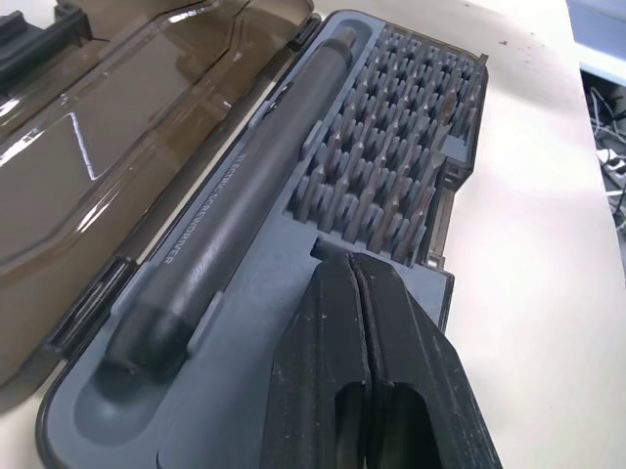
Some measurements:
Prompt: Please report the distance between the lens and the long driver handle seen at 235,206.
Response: 10.7 centimeters.

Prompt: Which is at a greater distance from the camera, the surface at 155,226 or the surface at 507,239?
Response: The surface at 507,239.

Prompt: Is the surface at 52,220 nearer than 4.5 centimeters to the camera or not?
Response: Nope.

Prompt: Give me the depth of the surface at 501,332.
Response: 12.0 centimeters.

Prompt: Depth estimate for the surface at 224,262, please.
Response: 9.9 centimeters.

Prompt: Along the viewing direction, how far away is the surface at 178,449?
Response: 8.0 centimeters.

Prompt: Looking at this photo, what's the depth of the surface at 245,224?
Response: 10.7 centimeters.

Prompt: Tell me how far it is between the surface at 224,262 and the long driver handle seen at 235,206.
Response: 1.7 centimeters.

